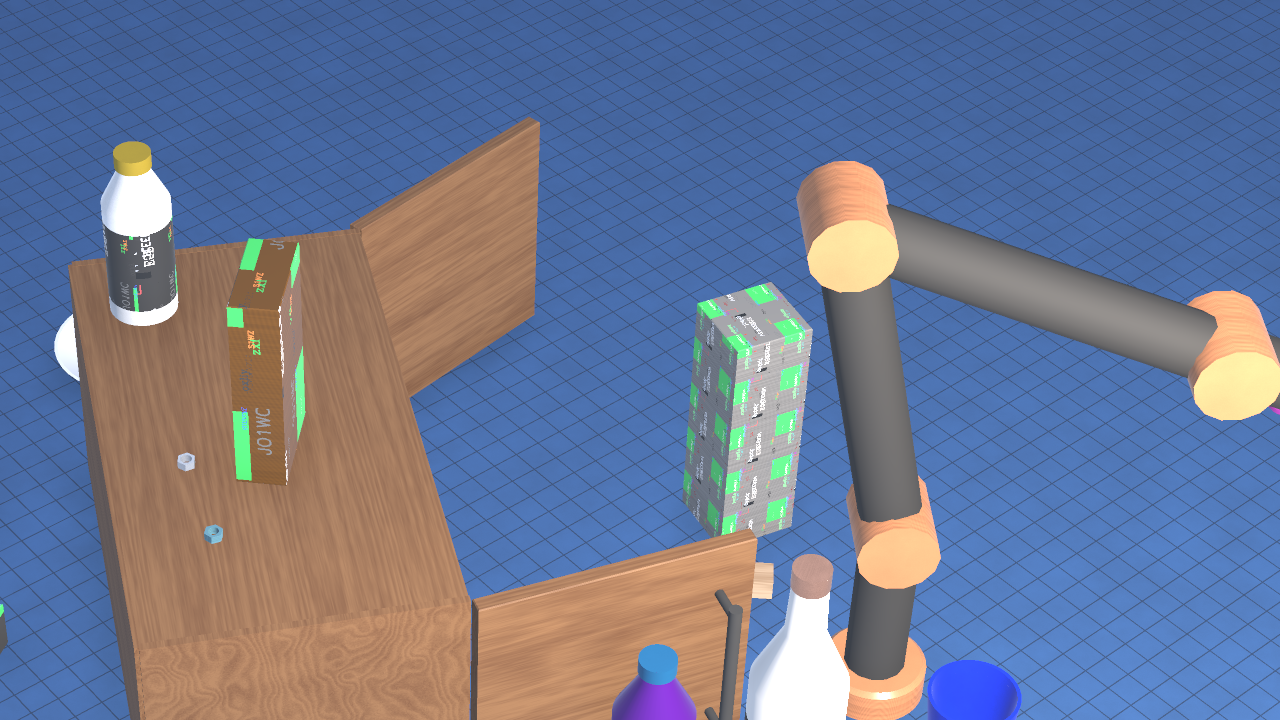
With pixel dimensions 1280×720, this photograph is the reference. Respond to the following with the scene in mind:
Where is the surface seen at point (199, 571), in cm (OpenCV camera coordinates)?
(-33.0, 15.8, 216.1)

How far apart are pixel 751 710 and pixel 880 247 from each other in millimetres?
368

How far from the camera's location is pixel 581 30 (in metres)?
3.163

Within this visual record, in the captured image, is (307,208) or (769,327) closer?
(769,327)

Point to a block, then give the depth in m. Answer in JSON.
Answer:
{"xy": [763, 580], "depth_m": 2.481}

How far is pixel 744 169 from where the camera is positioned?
2978 millimetres

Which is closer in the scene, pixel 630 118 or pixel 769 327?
pixel 769 327

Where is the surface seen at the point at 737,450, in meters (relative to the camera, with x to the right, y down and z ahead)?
(0.083, 0.077, 2.468)

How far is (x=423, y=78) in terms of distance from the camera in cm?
307.7

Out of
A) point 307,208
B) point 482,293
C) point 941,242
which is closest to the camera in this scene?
point 941,242

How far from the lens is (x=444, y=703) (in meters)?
2.213

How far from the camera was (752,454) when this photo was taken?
2480 millimetres

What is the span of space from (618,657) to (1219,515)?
0.658 metres

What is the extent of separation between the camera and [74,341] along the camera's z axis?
106.07 inches

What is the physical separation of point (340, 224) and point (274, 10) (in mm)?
396

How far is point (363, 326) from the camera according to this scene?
7.848 feet

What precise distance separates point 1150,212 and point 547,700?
1.019 metres

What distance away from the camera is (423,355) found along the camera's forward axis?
265.7 cm
